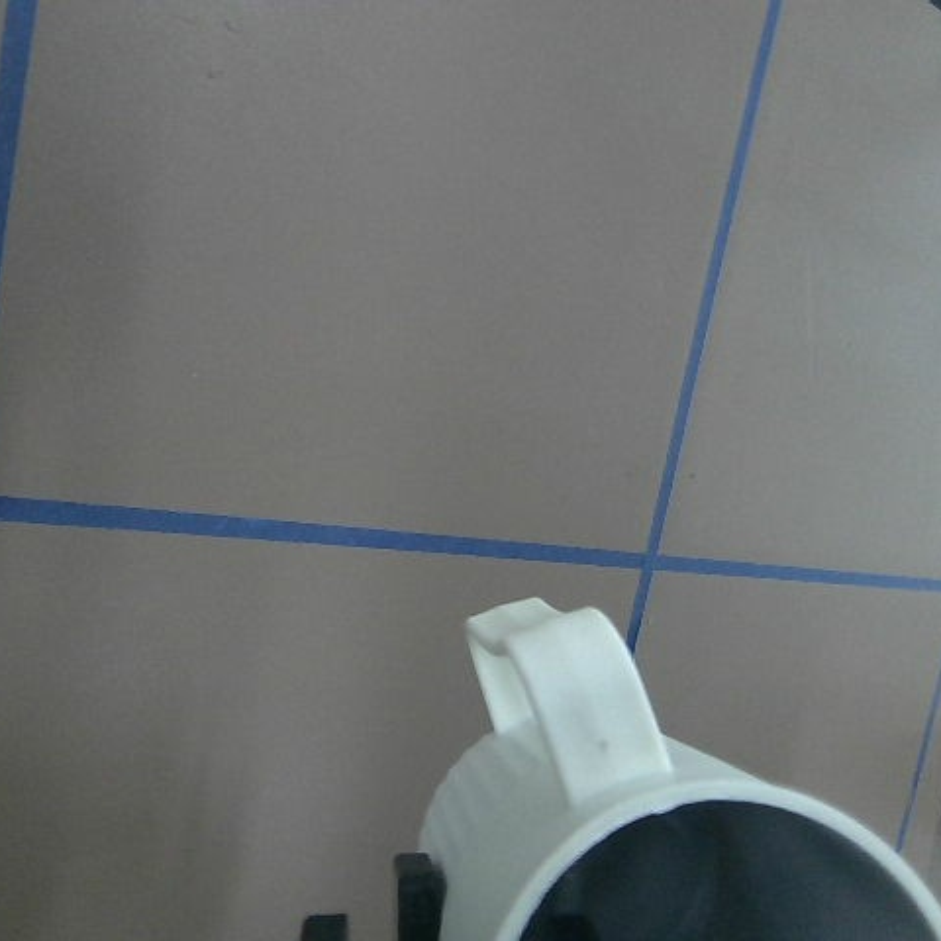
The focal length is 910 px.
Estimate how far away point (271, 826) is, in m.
0.448
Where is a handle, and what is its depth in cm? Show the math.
Pixel: (555, 667)
Opposite edges: (530, 598), (597, 788)
Apparent size = sqrt((597 - 530)**2 + (788 - 598)**2) = 201 px
Real size ~ 3.8 cm
Distance from the camera = focal length * real size / apparent size = 910 * 3.8 / 201 = 17.2 cm
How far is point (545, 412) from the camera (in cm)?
49.7
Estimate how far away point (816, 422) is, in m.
0.627
